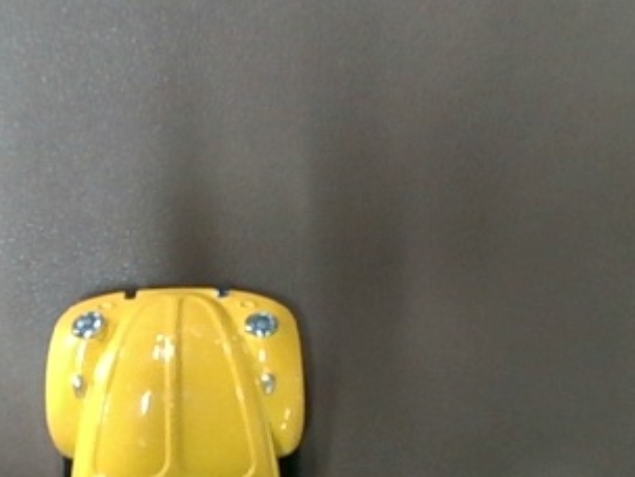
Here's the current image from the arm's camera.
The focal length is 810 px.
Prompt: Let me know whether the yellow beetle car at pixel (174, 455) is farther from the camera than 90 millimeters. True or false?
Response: True

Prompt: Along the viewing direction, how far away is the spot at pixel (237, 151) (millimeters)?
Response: 157

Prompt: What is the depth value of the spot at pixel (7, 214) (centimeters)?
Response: 15.3

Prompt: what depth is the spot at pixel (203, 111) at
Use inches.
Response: 6.1

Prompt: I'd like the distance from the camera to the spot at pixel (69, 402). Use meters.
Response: 0.139

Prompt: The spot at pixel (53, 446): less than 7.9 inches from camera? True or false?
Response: True

